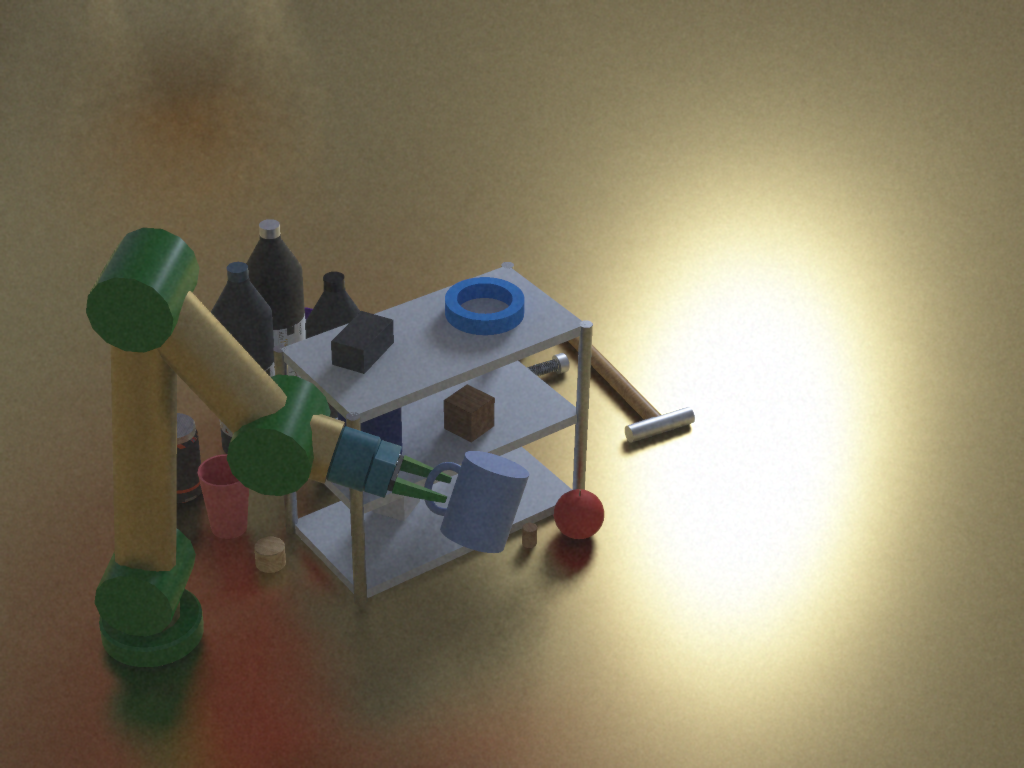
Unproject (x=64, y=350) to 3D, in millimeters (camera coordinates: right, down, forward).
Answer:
(-718, -54, 3035)

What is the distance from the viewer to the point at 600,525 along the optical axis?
265.2 cm

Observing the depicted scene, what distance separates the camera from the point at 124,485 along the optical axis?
2311 millimetres

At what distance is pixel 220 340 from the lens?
219.8 cm

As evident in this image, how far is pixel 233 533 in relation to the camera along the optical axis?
2.66 meters

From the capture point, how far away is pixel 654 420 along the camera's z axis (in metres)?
2.86

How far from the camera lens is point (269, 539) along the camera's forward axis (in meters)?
2.61

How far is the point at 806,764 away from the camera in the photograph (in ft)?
7.64

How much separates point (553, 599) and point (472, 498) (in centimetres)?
36.6

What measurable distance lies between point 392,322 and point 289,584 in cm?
39.6

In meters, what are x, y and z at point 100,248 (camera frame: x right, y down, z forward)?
(-0.716, -0.236, 3.290)

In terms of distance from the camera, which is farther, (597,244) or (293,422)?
(597,244)

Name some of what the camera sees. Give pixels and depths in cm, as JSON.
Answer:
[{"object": "block", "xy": [469, 413], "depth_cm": 255.5}]

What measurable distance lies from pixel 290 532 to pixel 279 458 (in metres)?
0.46

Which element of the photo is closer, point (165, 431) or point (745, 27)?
point (165, 431)

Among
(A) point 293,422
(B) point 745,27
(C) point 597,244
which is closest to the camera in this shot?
(A) point 293,422

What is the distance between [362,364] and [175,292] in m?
0.36

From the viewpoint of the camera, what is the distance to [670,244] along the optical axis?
3.33 m
